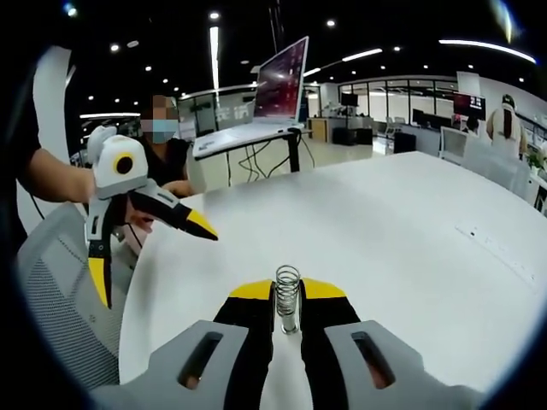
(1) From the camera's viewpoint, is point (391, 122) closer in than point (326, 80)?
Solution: yep
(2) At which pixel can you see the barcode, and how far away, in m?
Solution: I can't spot any barcode.
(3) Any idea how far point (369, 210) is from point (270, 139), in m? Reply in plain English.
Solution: The Euclidean distance from point (369, 210) to point (270, 139) measures 0.265m.
